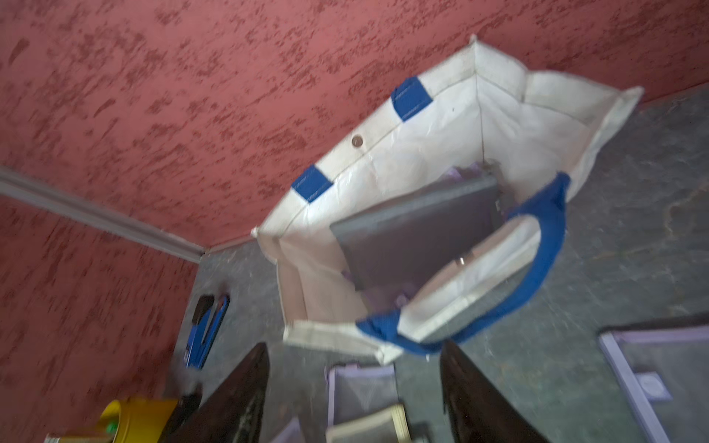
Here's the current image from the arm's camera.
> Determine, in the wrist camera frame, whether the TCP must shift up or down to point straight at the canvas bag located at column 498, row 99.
Up
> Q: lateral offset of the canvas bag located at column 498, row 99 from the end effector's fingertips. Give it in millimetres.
Right by 151 mm
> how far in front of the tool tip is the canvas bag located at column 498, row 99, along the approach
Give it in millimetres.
217 mm
